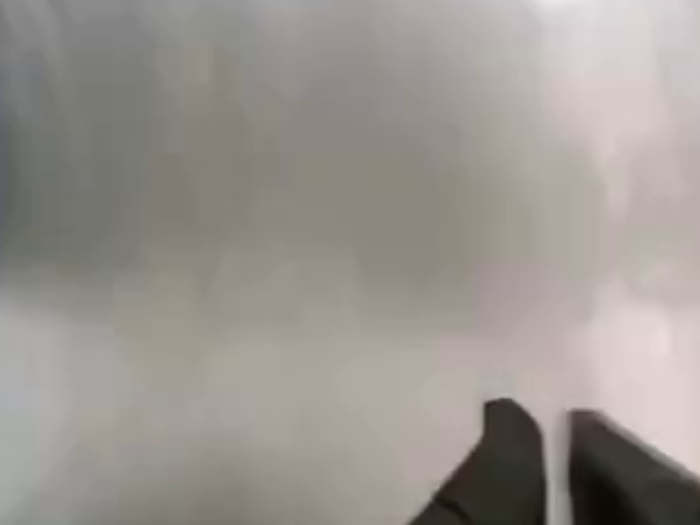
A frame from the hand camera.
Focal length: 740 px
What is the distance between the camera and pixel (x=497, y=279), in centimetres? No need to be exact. 13 cm
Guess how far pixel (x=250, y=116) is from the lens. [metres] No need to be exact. 0.13 m
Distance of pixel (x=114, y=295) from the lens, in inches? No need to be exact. 6 in
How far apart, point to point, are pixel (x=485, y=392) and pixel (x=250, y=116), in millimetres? 67 mm
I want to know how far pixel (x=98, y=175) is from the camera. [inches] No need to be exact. 6 in
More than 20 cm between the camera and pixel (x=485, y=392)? no
